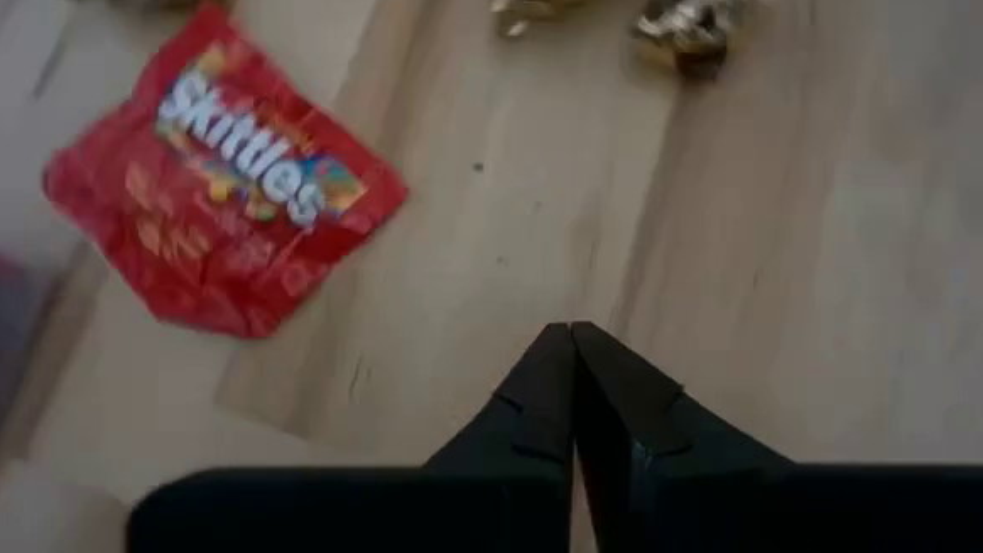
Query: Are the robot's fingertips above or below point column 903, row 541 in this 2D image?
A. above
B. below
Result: A. above
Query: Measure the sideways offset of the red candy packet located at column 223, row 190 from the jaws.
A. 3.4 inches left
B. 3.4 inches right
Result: A. 3.4 inches left
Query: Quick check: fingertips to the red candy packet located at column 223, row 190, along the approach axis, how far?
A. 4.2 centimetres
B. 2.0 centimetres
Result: A. 4.2 centimetres
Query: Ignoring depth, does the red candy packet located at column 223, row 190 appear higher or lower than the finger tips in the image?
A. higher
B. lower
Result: A. higher
